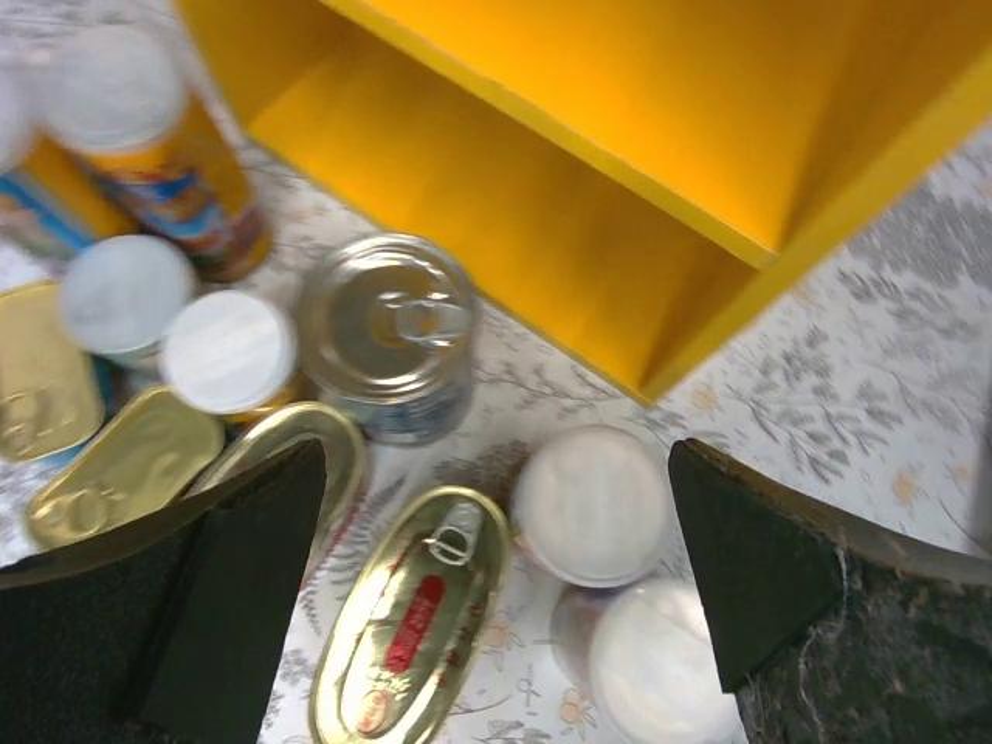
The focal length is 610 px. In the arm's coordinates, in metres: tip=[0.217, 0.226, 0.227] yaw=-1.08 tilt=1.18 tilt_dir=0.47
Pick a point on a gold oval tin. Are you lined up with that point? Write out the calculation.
Gold oval tin: pixel (406, 628)
Where the gripper would land if lowered vertically: (490, 517)
Offset right in the picture ~ -0.043 m
Offset up in the picture ~ -0.055 m
Picture right, in the arm's axes = (cos(yaw), sin(yaw)) = (cos(-1.08), sin(-1.08)) = (0.471, -0.882)
Picture up, in the arm's axes = (-sin(yaw), cos(yaw)) = (0.882, 0.471)
Move = offset right * picture right + offset up * picture up = -0.043 * (0.471, -0.882) + (-0.055) * (0.882, 0.471) = (-0.069, 0.012) m
Target = tip + move = (0.217, 0.226) + (-0.069, 0.012) = (0.148, 0.238) m
Length of the move = sqrt((-0.069)**2 + 0.012**2) = 0.070 m
Lined up (within 0.02 m)? 0.070 >= 0.02, so no
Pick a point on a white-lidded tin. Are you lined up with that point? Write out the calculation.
White-lidded tin: pixel (589, 504)
Where the gripper would land if lowered vertically: (490, 517)
Offset right in the picture ~ 0.040 m
Offset up in the picture ~ -0.001 m
Picture right, in the arm's axes = (cos(yaw), sin(yaw)) = (cos(-1.08), sin(-1.08)) = (0.471, -0.882)
Picture up, in the arm's axes = (-sin(yaw), cos(yaw)) = (0.882, 0.471)
Move = offset right * picture right + offset up * picture up = 0.040 * (0.471, -0.882) + (-0.001) * (0.882, 0.471) = (0.018, -0.036) m
Target = tip + move = (0.217, 0.226) + (0.018, -0.036) = (0.235, 0.190) m
Length of the move = sqrt(0.018**2 + (-0.036)**2) = 0.040 m
Lined up (within 0.02 m)? 0.040 >= 0.02, so no
